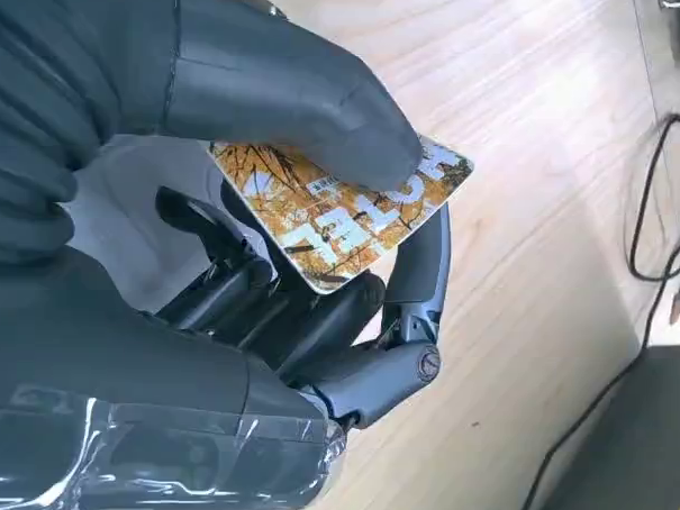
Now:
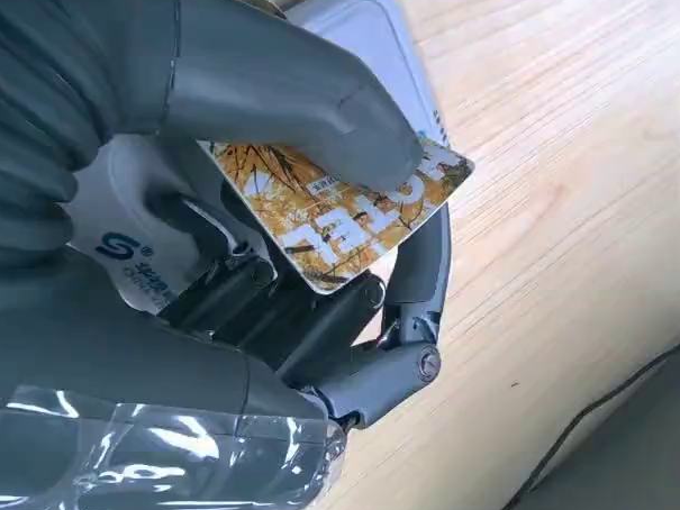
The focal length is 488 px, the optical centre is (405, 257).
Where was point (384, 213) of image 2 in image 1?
moved
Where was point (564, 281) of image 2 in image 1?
[502, 313]
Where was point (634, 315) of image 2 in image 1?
[576, 343]
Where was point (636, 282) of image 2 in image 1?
[570, 310]
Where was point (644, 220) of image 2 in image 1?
[563, 250]
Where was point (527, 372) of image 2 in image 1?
[486, 411]
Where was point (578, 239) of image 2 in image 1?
[506, 271]
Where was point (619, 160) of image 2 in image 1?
[527, 196]
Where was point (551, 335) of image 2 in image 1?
[501, 369]
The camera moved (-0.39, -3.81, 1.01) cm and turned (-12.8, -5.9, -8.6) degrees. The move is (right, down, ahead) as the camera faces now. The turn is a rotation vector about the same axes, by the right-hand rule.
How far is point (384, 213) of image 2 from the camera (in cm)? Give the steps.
Same point in image 1: it moved, so can't triangulate
Estimated depth ~ 12.6 cm
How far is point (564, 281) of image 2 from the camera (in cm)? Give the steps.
Same point in image 1: (502, 313)
Lens distortion: small
Corrected for the turn = (502, 313) rotated by (12.8, 5.9, 8.6) degrees = (554, 222)
Parallax in y = 222 - 281 = -59 px
Pixels from centre = 222 - 257 = -35 px
Depth = (focal length * move down - pixels from centre * move ahead) / parallax = (488 * (-3.81) - (-35) * 1.01) / (-59) = (-1859.28 - (-35.35)) / (-59) = -1823.93 / (-59) = 30.9 cm
